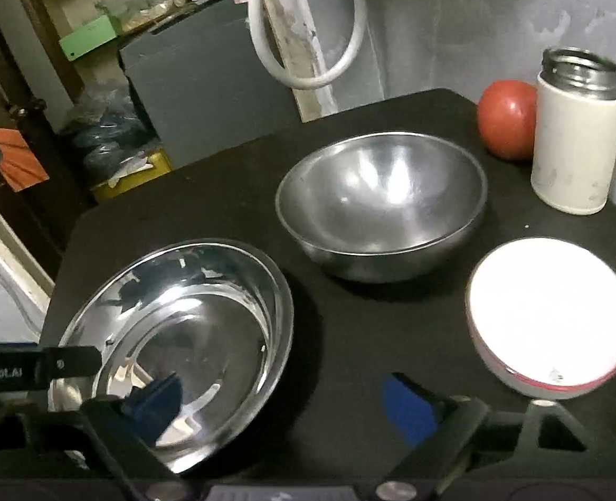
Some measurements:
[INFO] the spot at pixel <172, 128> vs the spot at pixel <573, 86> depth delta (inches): 31
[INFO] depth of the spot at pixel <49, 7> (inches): 50
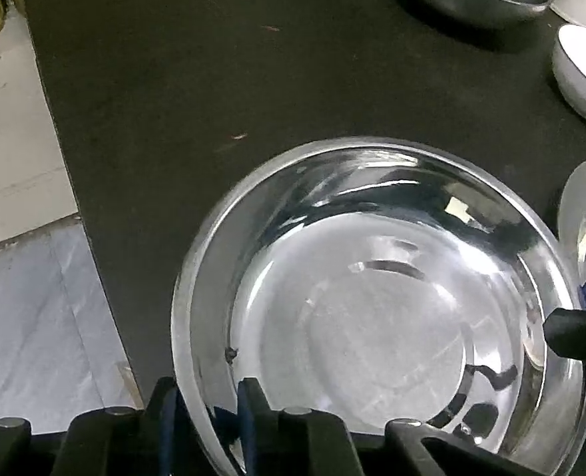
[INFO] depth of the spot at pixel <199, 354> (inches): 6
